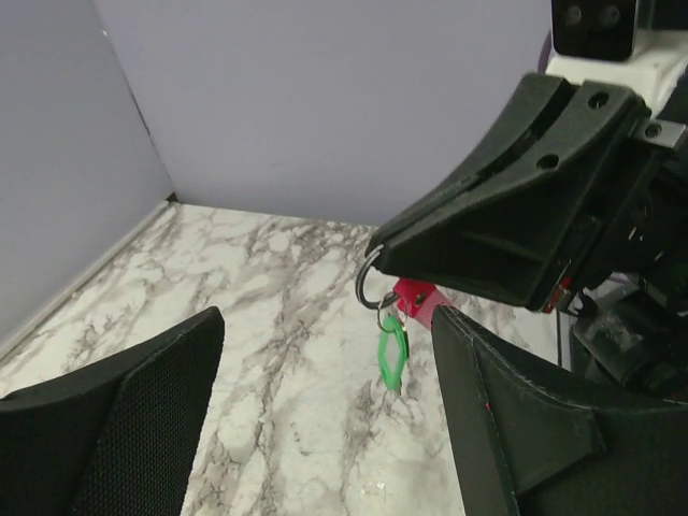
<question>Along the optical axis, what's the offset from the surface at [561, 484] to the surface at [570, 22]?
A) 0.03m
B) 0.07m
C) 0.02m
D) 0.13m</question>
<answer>D</answer>
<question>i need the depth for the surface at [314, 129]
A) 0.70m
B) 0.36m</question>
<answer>A</answer>
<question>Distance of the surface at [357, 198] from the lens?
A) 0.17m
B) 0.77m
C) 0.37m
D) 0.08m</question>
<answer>B</answer>
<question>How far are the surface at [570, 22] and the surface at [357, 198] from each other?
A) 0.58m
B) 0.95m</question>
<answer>A</answer>
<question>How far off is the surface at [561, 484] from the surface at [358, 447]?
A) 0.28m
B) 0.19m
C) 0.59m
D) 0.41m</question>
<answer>D</answer>
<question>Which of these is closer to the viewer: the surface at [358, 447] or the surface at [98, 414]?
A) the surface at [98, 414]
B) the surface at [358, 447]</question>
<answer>A</answer>
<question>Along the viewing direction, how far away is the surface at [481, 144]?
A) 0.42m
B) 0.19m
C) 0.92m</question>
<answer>B</answer>
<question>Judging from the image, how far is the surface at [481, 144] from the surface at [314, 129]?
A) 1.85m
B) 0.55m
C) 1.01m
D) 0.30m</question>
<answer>B</answer>
